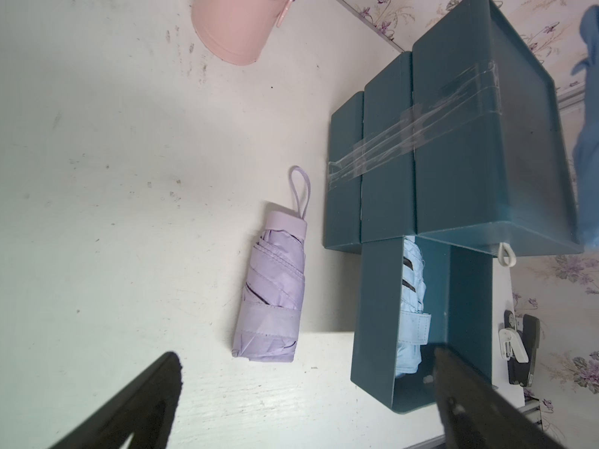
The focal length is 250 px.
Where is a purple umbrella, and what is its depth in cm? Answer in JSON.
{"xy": [271, 284], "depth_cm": 27.9}
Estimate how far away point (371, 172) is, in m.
0.300
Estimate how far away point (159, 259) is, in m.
0.257
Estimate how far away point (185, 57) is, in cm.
30.3
